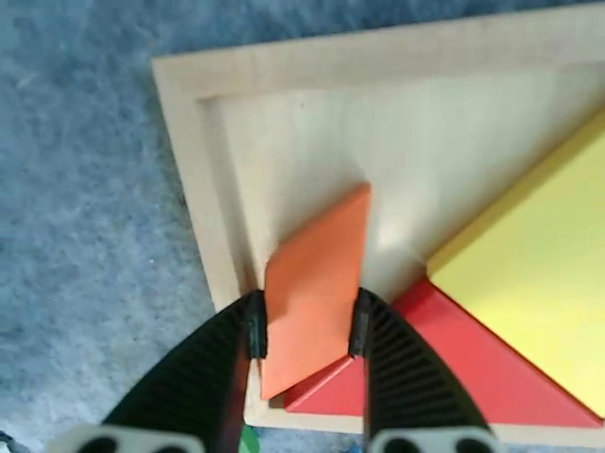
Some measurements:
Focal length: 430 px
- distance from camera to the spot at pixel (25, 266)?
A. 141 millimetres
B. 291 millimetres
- A.
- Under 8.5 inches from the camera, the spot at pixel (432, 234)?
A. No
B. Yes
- B.
